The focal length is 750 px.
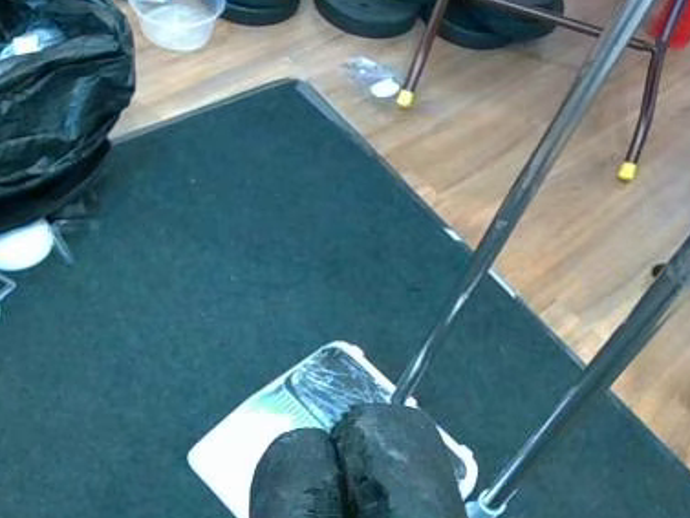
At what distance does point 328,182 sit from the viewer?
115.4cm

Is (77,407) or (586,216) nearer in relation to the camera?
(77,407)

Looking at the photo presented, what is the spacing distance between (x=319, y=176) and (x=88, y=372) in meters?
0.469

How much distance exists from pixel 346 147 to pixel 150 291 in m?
0.416

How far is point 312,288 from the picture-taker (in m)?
1.022

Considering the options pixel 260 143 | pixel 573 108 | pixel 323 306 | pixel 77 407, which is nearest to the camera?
pixel 573 108

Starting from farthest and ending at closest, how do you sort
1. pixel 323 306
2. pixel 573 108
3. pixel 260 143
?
pixel 260 143 → pixel 323 306 → pixel 573 108

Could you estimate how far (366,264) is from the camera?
1.068 m

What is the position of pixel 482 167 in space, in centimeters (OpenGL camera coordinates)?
(22.3, 14.8, -126.1)

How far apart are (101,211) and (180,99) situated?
27.0 centimetres

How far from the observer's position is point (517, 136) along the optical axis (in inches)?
52.28

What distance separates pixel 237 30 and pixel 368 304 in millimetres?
607

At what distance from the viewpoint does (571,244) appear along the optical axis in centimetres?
120.2

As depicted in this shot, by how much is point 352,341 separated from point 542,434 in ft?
1.423

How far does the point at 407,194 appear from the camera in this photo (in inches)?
46.11

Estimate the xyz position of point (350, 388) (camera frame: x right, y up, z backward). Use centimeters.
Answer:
(0.6, -14.9, -85.2)

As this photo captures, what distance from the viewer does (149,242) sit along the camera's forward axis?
3.318 ft

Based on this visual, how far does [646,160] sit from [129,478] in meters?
1.042

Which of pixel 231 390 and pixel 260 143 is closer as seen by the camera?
pixel 231 390

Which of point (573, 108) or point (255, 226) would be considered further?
point (255, 226)

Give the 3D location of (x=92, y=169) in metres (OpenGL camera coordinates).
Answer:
(-0.334, 0.118, -0.980)

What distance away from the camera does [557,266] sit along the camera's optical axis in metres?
1.163

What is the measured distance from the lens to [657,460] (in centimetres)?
96.9
